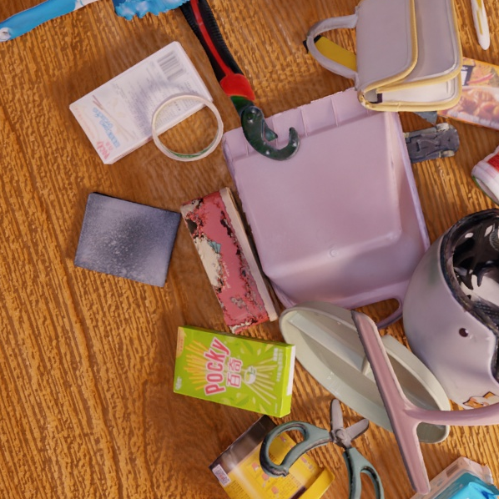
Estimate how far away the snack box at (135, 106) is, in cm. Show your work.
Edge pixels: (87, 137), (197, 70)
True size ≈ 16.0 cm
Size in the image = sqrt((197 - 87)^2 + (137 - 70)^2) = 129 px
Focal length ≈ 770 px
Depth = focal length * true size / size in the image = 770 * 16.0 / 129 = 95.5 cm
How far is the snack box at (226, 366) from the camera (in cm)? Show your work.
Edge pixels: (174, 362), (293, 383)
True size ≈ 14.7 cm
Size in the image = sqrt((293 - 174)^2 + (383 - 362)^2) = 121 px
Depth = focal length * true size / size in the image = 770 * 14.7 / 121 = 93.5 cm
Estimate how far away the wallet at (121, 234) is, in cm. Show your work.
Edge pixels: (81, 228), (172, 251)
True size ≈ 11.9 cm
Size in the image = sqrt((172 - 81)^2 + (251 - 228)^2) = 94 px
Depth = focal length * true size / size in the image = 770 * 11.9 / 94 = 97.5 cm
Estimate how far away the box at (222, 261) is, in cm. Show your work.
Edge pixels: (203, 196), (255, 325)
True size ≈ 16.7 cm
Size in the image = sqrt((255 - 203)^2 + (325 - 196)^2) = 139 px
Depth = focal length * true size / size in the image = 770 * 16.7 / 139 = 92.5 cm
